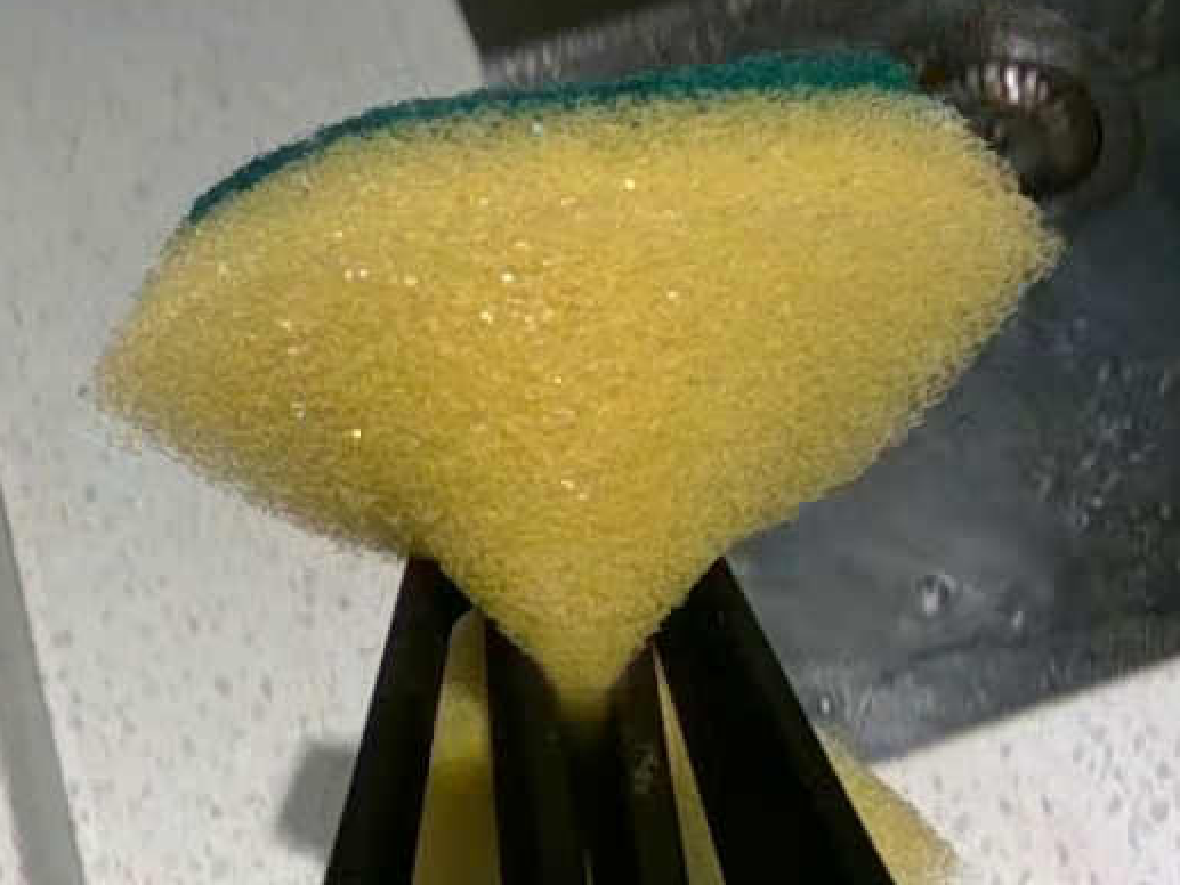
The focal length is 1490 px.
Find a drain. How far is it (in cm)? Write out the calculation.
Pixel: (1007, 67)
Opposite edges: (959, 17), (1122, 186)
Apparent size = sqrt((1122 - 959)^2 + (186 - 17)^2) = 235 px
True size ≈ 10.3 cm
Distance = focal length * true size / apparent size = 1490 * 10.3 / 235 = 65.3 cm
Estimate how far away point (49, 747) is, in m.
0.322
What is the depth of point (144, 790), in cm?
32.3
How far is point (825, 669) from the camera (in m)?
0.538
